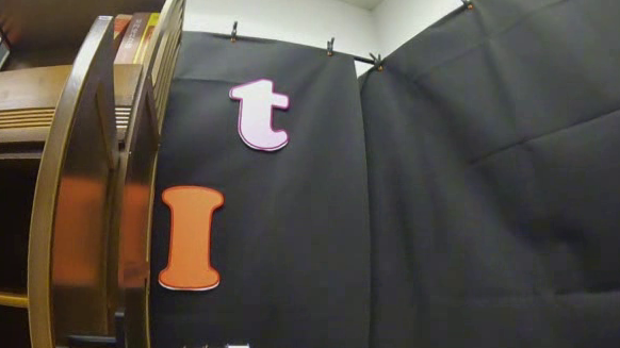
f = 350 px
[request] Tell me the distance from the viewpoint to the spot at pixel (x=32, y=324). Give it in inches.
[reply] It's 3.8 inches away.
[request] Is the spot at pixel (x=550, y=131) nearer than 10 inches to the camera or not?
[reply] nope
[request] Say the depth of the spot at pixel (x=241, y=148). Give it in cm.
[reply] The depth is 103.0 centimeters.
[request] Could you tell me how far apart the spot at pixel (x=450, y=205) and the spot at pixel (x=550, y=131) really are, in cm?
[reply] It comes to 34.8 centimeters.
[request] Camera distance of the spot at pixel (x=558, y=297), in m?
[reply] About 0.500 meters from the camera.
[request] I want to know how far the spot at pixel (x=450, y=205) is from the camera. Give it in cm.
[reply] About 83.3 centimeters from the camera.
